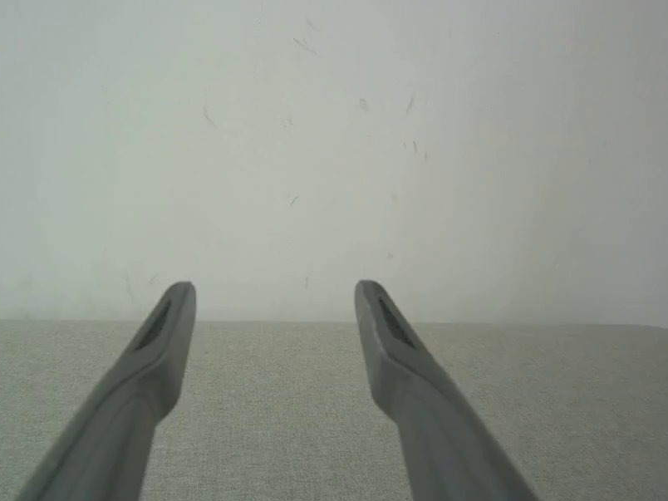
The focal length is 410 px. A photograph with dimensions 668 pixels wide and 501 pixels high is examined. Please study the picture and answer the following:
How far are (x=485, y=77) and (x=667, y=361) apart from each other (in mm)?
403

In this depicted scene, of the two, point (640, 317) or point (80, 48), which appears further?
point (640, 317)

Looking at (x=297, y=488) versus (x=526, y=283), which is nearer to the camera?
(x=297, y=488)

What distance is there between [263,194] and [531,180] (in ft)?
1.29

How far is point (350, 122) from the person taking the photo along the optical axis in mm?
542

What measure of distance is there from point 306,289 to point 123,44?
0.41 metres

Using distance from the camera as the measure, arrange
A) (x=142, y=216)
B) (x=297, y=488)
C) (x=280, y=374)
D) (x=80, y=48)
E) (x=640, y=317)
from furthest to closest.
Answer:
(x=640, y=317) > (x=142, y=216) > (x=80, y=48) > (x=280, y=374) > (x=297, y=488)

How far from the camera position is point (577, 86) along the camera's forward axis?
58.1 cm

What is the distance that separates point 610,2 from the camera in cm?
54.5

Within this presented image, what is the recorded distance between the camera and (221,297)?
0.61m

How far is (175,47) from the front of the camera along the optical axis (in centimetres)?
46.7

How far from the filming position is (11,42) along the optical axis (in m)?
0.43

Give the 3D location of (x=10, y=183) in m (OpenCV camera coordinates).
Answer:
(-0.429, -0.089, 0.492)

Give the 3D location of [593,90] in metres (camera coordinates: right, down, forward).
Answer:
(0.360, -0.223, 0.589)

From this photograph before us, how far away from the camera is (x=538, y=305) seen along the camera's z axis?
2.366ft

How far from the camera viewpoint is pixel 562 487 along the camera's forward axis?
0.29 m

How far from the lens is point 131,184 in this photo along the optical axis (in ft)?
1.71

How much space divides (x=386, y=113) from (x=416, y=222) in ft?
0.55

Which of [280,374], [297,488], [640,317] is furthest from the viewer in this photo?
[640,317]

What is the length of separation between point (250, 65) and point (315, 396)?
1.281ft

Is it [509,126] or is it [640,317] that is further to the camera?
[640,317]

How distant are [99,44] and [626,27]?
0.69 metres

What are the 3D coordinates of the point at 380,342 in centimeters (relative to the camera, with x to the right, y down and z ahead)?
(0.9, 1.8, 8.4)
